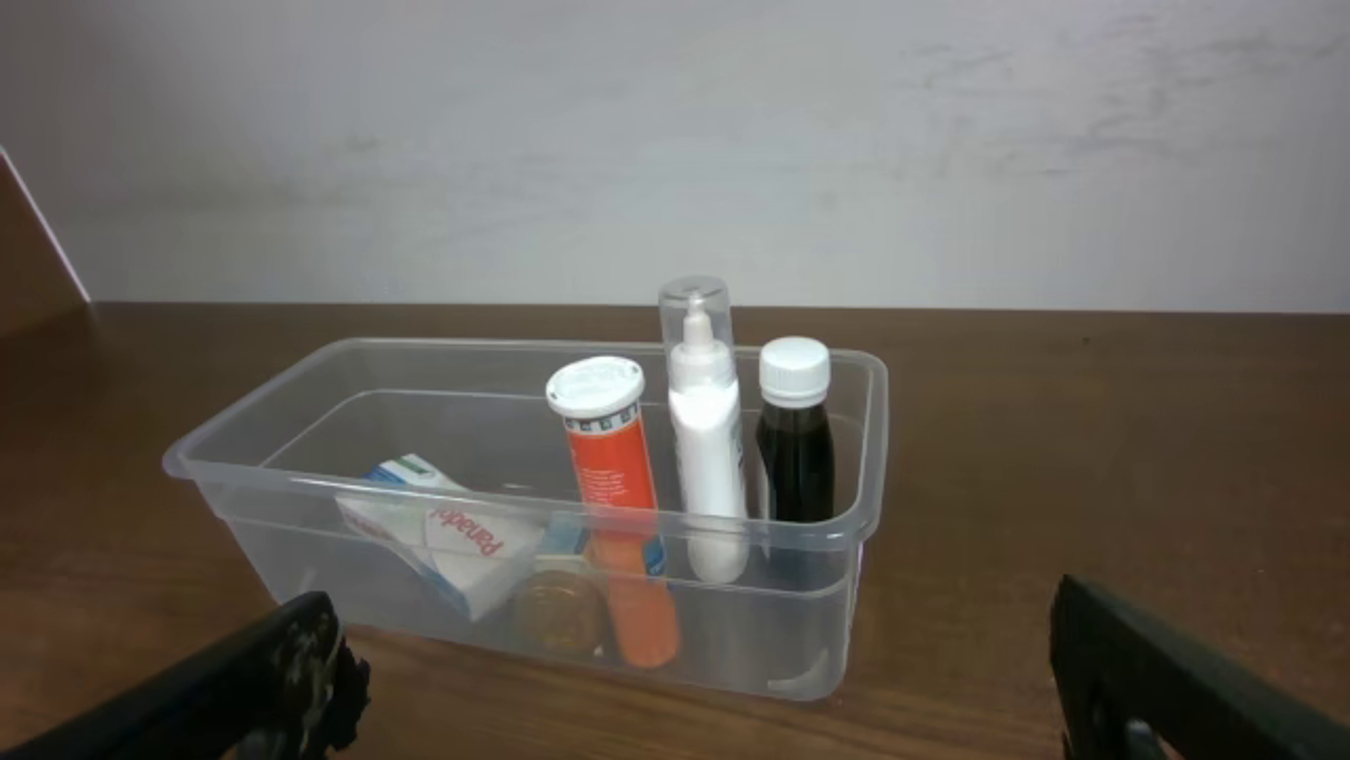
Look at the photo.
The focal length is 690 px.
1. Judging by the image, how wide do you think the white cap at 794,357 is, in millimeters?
29
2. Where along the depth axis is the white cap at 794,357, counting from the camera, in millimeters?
290
